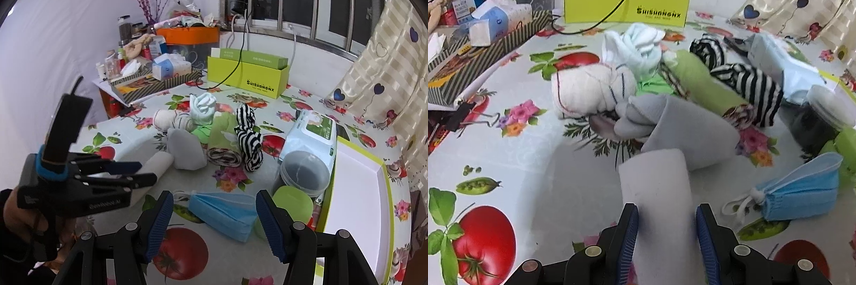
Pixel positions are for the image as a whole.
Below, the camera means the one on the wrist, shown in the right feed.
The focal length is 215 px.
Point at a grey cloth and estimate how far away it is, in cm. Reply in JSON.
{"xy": [694, 130], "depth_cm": 14.8}
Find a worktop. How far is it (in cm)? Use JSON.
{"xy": [533, 173], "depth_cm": 15.0}
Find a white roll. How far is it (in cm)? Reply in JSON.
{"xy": [654, 197], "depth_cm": 12.7}
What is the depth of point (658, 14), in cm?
38.5
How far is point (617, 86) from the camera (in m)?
0.175
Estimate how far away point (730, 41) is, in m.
0.368
